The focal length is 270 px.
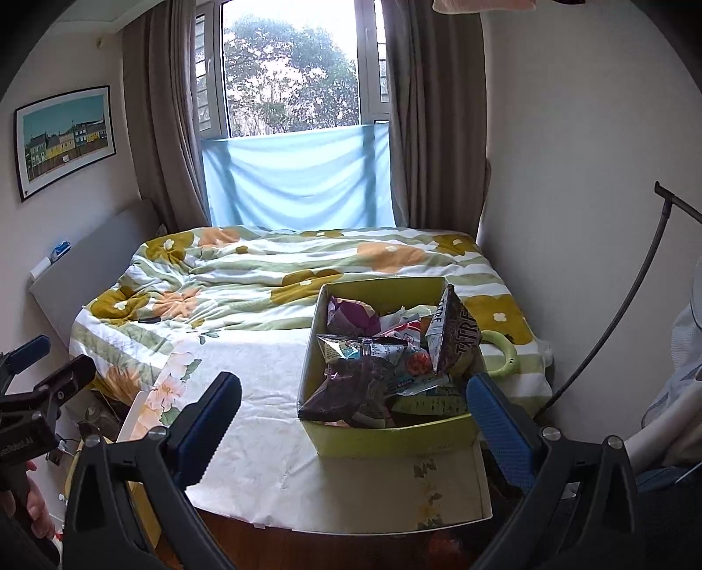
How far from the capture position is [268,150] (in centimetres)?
144.7

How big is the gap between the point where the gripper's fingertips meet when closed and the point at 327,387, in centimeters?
17.9

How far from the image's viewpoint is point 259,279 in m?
1.12

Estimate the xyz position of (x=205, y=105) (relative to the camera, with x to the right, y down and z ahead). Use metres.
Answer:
(-0.953, -1.271, 1.209)

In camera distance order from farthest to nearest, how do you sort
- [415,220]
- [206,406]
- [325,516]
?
[415,220] → [325,516] → [206,406]

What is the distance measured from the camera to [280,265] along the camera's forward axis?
1.17 metres

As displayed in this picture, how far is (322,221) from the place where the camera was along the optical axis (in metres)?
1.73

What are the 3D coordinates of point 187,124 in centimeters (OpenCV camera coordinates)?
(-98.6, -105.2, 113.0)

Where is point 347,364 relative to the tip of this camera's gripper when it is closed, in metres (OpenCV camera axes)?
(-0.005, 0.036, 0.170)

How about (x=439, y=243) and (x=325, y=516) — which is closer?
(x=325, y=516)

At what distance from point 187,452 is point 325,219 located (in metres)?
1.76

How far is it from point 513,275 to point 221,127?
75.08 inches

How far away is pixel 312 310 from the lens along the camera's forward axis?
932 mm

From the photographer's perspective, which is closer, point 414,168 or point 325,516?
point 325,516

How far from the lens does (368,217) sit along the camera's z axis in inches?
67.41

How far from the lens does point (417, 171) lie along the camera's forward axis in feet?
4.40

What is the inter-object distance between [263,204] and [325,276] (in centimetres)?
91.6

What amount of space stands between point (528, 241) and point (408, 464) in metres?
1.05

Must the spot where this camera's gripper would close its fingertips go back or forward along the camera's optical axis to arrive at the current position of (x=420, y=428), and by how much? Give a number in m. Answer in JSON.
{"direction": "forward", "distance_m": 0.155}

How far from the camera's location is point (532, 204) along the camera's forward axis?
89.2 centimetres

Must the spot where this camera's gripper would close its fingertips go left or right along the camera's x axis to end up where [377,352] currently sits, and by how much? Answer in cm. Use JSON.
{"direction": "right", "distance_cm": 3.0}

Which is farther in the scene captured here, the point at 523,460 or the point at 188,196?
the point at 188,196

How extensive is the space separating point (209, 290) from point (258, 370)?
76.1 centimetres

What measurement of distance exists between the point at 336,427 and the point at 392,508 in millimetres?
164

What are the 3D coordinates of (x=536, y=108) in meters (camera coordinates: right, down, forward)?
(0.740, -0.767, 0.671)

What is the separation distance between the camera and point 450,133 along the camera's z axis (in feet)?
3.98

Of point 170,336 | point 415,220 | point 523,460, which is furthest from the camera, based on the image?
point 415,220
